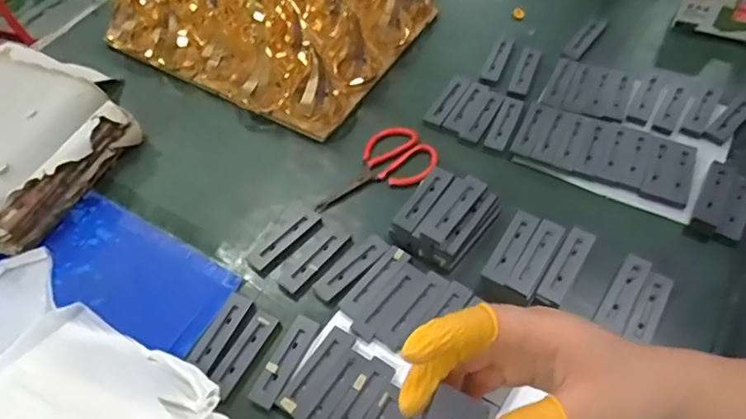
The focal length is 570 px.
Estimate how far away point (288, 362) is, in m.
0.653
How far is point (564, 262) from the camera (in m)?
0.679
